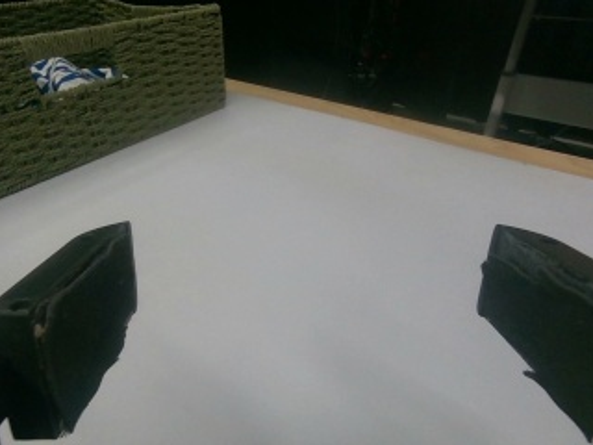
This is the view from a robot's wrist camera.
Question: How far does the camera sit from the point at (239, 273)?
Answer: It's roughly 11 inches from the lens.

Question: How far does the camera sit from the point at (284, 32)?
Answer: It's roughly 66 inches from the lens.

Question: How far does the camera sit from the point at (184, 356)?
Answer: It's roughly 8 inches from the lens.

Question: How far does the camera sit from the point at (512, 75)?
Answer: It's roughly 60 inches from the lens.

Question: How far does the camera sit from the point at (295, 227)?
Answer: It's roughly 12 inches from the lens.

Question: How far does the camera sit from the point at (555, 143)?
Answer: It's roughly 67 inches from the lens.

